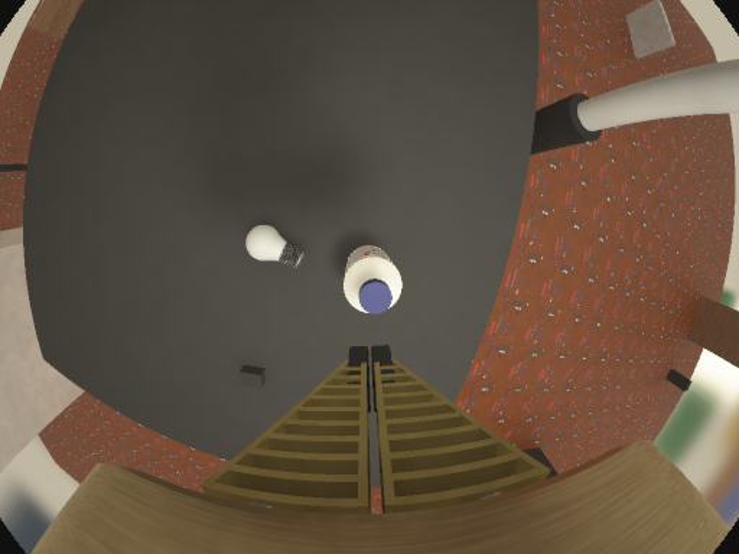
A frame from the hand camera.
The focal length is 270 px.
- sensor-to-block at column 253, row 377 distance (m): 0.385
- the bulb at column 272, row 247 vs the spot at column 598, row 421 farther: spot at column 598, row 421
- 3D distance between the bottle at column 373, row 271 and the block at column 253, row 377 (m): 0.276
